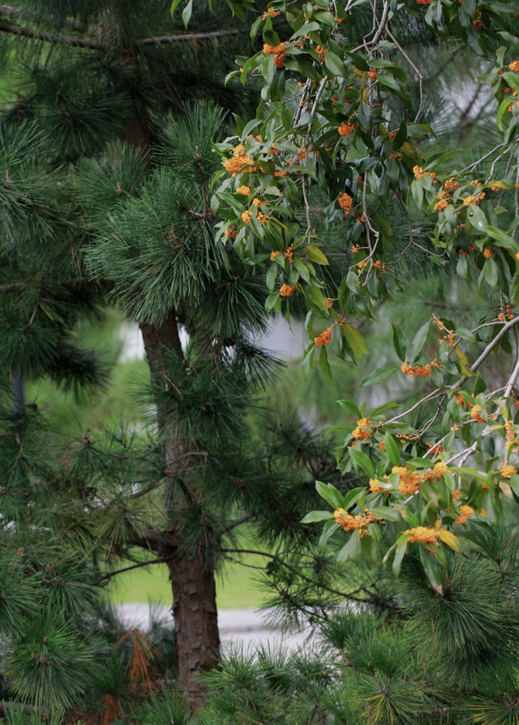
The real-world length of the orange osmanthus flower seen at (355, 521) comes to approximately 0.06 m.
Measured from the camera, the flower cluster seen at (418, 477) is 1.47 m away.
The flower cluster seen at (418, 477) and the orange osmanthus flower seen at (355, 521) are 0.09 m apart.
